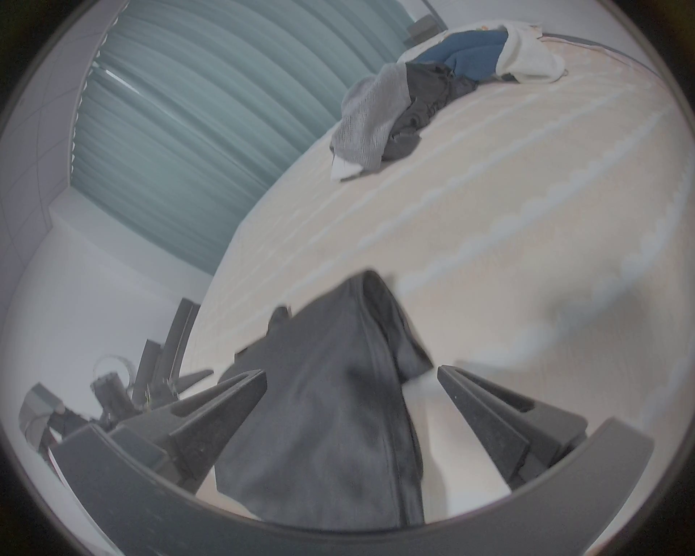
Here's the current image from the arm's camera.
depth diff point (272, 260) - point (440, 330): 265 millimetres
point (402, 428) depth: 90 millimetres
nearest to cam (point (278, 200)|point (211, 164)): point (278, 200)
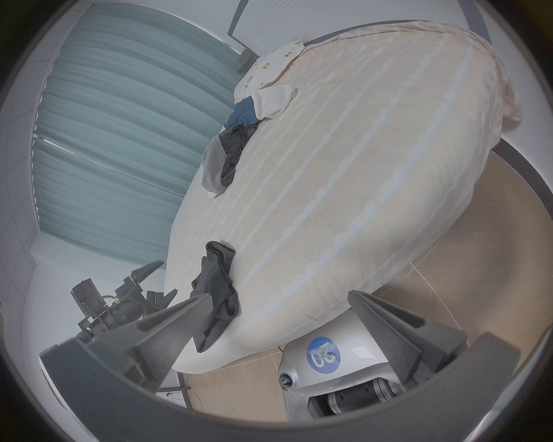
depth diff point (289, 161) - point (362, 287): 133 millimetres
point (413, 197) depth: 129 millimetres
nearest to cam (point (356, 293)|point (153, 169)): point (356, 293)
